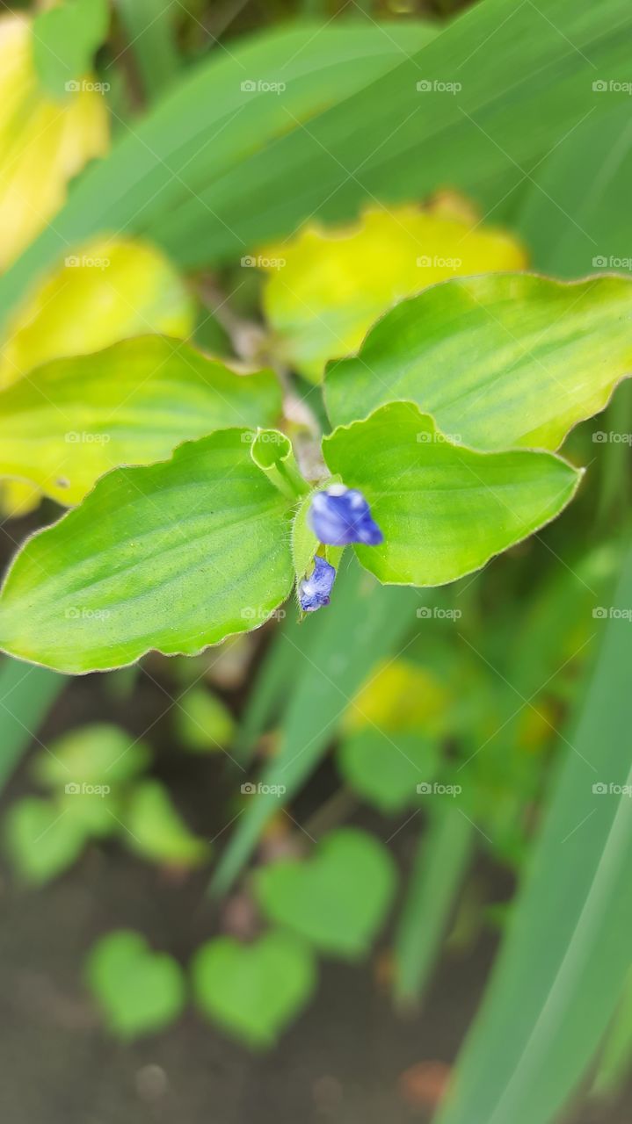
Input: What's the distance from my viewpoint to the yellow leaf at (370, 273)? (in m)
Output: 0.205 metres.
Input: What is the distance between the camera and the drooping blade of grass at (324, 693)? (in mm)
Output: 229 millimetres.
